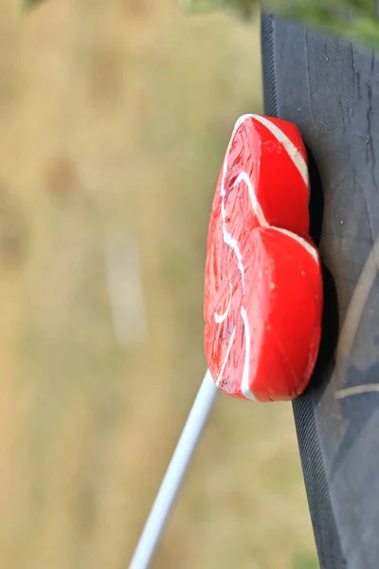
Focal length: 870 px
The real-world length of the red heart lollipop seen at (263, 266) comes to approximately 5.0 cm.
